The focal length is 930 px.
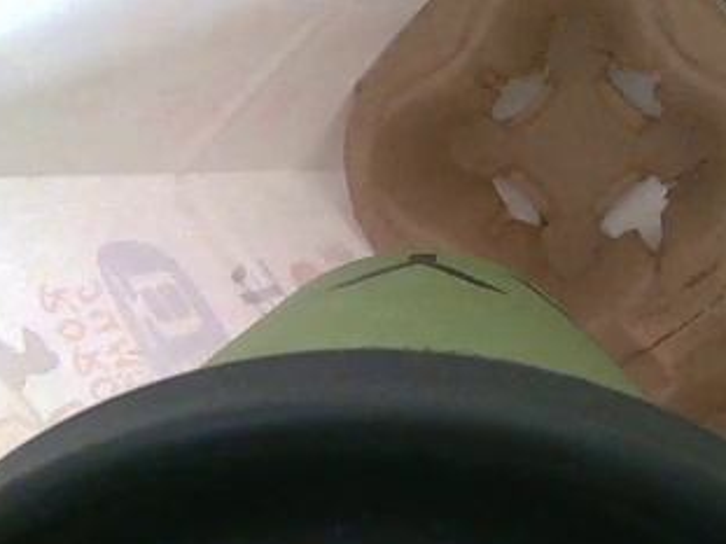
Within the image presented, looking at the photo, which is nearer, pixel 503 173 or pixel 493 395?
pixel 493 395

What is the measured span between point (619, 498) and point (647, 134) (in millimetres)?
249

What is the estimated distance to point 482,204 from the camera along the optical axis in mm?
304

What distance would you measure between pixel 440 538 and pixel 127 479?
20 millimetres

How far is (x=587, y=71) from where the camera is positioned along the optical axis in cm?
28.7

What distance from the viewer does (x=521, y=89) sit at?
0.29 metres

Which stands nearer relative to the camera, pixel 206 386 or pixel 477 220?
pixel 206 386

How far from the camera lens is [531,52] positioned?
0.29 meters

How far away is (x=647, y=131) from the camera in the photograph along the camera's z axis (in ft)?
0.94

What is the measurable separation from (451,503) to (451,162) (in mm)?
253

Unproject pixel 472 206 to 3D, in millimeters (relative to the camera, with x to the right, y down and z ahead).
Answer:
(36, -21, 304)

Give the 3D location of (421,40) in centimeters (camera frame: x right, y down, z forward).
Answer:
(1.8, -7.0, 29.0)

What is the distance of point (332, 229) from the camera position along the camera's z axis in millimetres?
335

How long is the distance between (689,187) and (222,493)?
9.80 inches

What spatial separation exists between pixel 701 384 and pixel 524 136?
94 mm

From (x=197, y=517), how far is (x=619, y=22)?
0.25 metres

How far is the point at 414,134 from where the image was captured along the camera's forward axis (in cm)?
29.7

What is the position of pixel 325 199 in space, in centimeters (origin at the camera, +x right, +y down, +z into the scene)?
(-1.3, -2.5, 33.7)

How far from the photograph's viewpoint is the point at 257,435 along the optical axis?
54 millimetres

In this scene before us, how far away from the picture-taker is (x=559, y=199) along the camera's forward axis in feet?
0.98
